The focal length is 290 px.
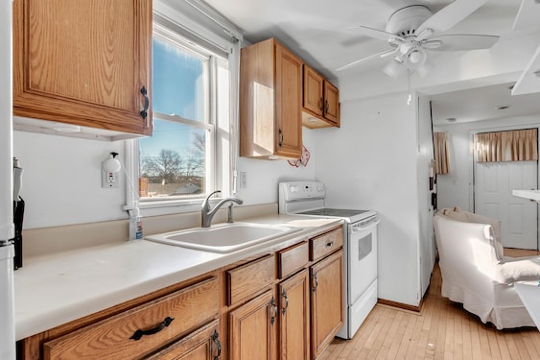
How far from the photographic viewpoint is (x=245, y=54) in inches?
86.0

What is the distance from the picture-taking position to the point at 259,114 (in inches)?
82.5

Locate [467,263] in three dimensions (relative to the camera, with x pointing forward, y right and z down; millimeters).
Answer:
(2472, 1703, 721)

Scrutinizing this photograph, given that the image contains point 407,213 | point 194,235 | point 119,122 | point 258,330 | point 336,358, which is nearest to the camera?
point 119,122

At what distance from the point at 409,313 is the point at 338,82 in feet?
7.73

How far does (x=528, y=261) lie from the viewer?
2.20 m

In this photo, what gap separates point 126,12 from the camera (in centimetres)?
114

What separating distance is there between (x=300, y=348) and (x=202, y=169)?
4.24 feet

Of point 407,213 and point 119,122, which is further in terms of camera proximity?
point 407,213

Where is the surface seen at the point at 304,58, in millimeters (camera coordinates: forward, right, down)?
(2591, 305, -1072)

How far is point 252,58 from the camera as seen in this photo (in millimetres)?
2145

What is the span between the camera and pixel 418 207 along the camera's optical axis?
9.01 ft

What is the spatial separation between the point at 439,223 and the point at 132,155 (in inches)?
105

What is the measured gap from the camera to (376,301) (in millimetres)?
2818

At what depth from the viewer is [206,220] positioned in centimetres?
172

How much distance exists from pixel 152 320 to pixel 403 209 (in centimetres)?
250

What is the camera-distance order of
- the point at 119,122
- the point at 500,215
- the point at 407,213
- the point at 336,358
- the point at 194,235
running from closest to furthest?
the point at 119,122 → the point at 194,235 → the point at 336,358 → the point at 407,213 → the point at 500,215

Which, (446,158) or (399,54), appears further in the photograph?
(446,158)

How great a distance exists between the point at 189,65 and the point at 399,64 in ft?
4.99

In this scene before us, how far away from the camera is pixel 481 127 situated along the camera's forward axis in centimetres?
517

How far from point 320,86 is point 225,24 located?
42.0 inches

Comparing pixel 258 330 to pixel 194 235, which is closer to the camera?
pixel 258 330

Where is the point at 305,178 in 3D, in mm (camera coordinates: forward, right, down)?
(3071, 377, -17)
